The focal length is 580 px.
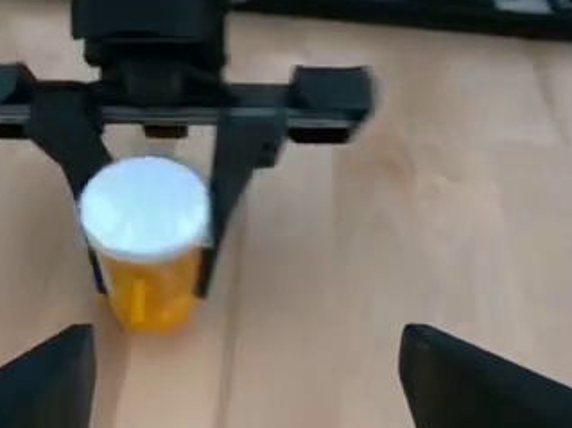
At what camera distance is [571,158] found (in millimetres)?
382

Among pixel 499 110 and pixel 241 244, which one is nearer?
pixel 241 244

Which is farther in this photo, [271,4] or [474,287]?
[271,4]

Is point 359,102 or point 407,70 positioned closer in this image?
point 359,102

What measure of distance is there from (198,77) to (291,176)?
0.366 feet

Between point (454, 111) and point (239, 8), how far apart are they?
17.5 cm

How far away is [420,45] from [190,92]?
0.827ft

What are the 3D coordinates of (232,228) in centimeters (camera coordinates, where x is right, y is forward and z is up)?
(-3.0, 30.9, -0.8)

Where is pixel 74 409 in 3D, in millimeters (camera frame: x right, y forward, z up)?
(-33, 85, -31)

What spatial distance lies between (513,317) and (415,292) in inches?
1.83

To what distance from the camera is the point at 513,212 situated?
1.132ft

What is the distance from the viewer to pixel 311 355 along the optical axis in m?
0.265

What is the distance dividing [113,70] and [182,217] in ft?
0.267

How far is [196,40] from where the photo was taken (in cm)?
20.0

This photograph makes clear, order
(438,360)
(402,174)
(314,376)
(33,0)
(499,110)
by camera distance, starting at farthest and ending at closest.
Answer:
(33,0)
(499,110)
(402,174)
(314,376)
(438,360)

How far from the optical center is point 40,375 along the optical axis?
7.6 centimetres

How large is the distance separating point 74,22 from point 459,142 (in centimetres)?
25.7

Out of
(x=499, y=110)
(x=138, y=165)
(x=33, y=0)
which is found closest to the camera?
(x=138, y=165)

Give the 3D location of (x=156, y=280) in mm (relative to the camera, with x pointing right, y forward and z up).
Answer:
(-47, 207, -24)

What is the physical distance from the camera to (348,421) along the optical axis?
247mm

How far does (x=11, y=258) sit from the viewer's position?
0.901 ft

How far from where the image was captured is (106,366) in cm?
24.5

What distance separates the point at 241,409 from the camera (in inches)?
9.56
